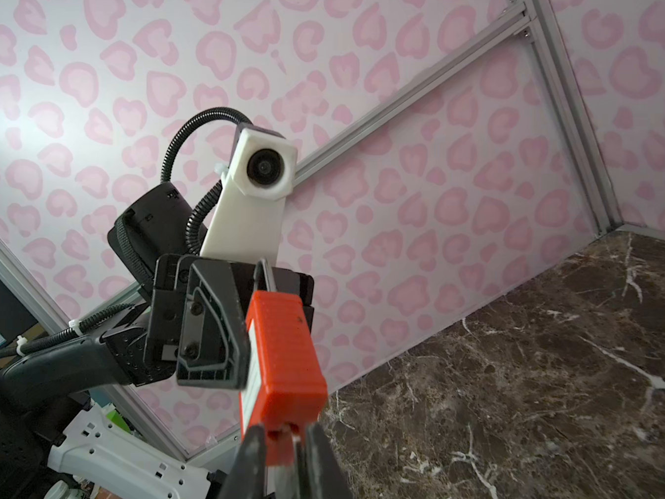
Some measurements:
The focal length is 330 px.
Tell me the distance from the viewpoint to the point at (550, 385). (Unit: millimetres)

494 millimetres

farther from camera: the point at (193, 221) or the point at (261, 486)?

the point at (193, 221)

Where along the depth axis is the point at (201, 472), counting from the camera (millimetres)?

417 millimetres

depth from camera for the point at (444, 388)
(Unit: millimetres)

570 millimetres

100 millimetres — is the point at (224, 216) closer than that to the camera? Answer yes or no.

no

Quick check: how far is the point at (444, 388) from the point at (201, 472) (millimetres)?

388 millimetres

